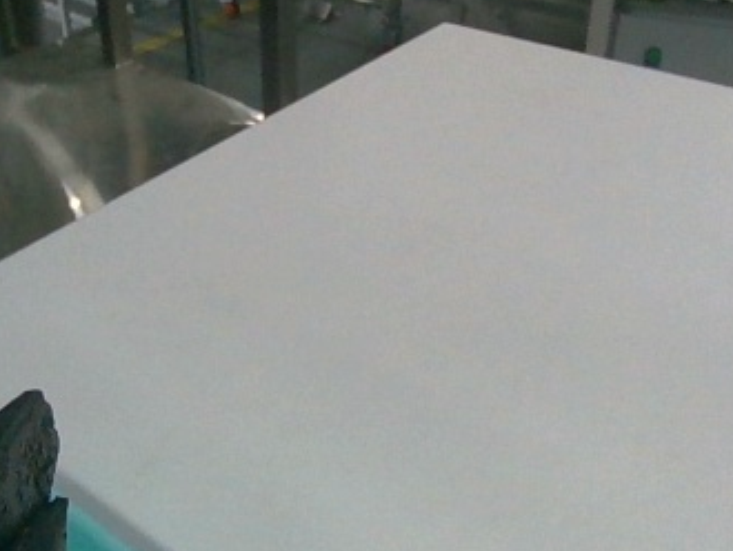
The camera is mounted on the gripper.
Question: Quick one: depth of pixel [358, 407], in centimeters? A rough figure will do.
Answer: 47 cm.

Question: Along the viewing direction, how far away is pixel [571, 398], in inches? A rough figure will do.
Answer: 19 in.

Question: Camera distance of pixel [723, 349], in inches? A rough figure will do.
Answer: 20 in.

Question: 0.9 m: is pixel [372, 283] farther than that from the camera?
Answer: No.

